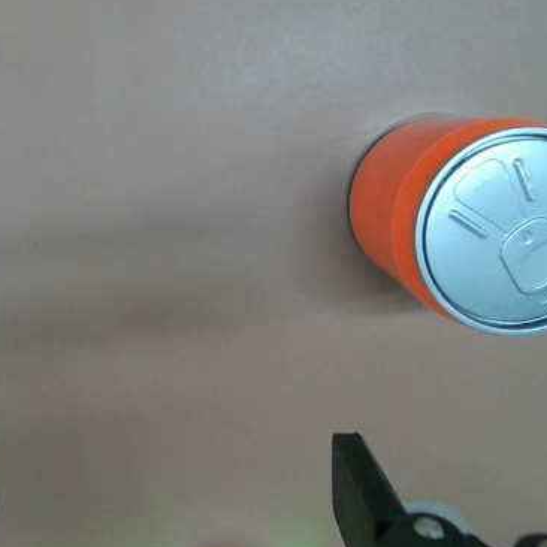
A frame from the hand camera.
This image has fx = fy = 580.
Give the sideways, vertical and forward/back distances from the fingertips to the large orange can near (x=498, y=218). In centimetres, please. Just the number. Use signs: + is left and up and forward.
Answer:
-24.4, 3.7, 28.6
